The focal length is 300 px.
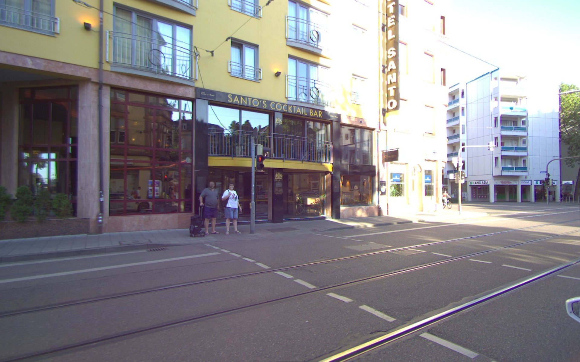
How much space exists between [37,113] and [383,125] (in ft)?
57.7

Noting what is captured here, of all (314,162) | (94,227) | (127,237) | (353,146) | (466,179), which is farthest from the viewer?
(466,179)

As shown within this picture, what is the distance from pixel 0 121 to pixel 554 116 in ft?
247

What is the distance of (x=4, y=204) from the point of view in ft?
33.4

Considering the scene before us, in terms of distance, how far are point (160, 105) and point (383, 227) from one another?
32.2 feet

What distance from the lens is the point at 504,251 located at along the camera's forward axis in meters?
7.09

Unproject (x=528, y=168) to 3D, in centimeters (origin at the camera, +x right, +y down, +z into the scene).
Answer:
(3532, -218, 4451)

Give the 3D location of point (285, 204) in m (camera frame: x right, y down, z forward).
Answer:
(-0.43, 1.22, 17.82)

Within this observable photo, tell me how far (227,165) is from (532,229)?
1218cm

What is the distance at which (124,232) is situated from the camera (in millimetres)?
9945

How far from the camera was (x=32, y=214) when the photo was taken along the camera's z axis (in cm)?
896

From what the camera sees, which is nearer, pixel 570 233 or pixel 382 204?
pixel 570 233

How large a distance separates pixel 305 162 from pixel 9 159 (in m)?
11.0

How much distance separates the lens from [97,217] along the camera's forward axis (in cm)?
973

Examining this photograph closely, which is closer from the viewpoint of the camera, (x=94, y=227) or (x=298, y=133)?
(x=94, y=227)

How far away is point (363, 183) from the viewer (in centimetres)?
1796

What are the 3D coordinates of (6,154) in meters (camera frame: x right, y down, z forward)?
(-9.83, -0.97, 10.24)

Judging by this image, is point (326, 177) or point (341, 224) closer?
point (341, 224)

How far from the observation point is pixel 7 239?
27.9ft

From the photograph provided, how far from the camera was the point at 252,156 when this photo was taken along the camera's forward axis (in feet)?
37.2

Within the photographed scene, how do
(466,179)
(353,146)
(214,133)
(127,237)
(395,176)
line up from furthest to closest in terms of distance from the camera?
(466,179) → (395,176) → (353,146) → (214,133) → (127,237)

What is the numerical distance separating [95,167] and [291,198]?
10.9 metres

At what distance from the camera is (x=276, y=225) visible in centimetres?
1243
